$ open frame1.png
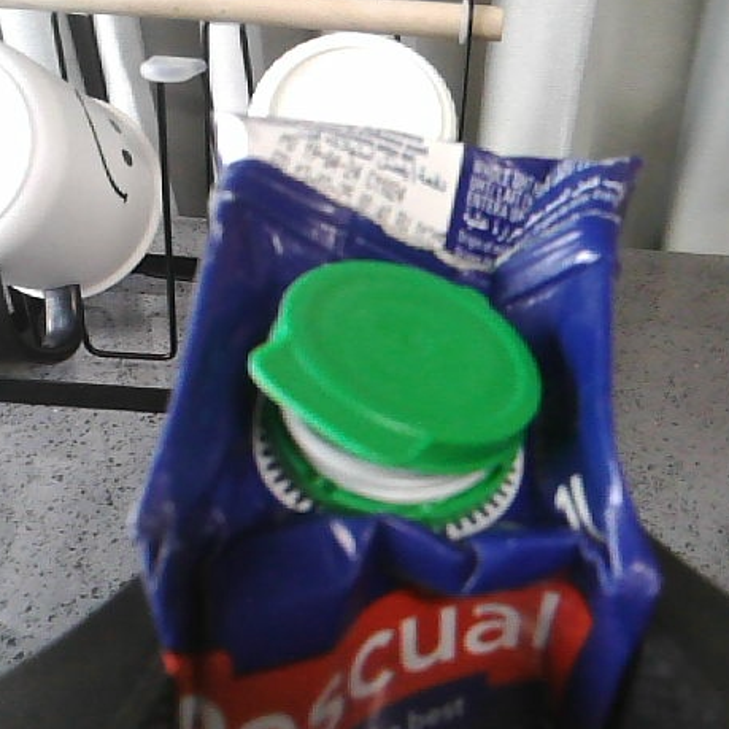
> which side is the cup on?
left
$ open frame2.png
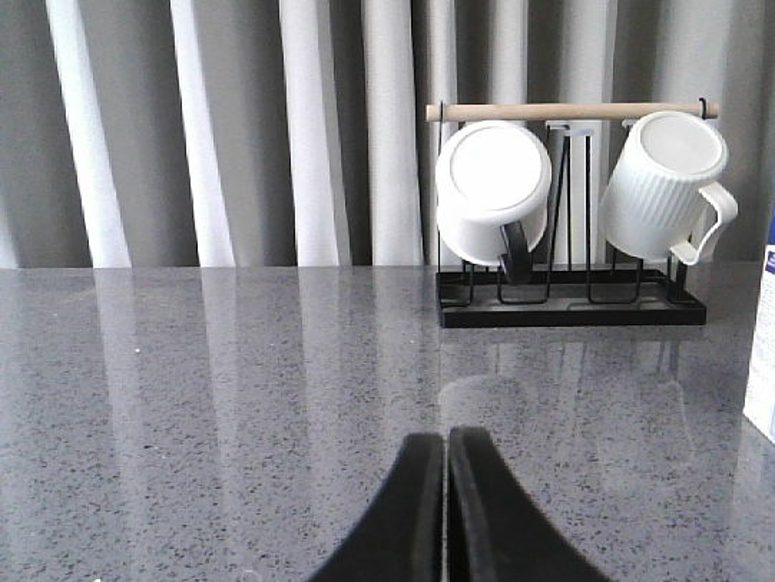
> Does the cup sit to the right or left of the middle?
right
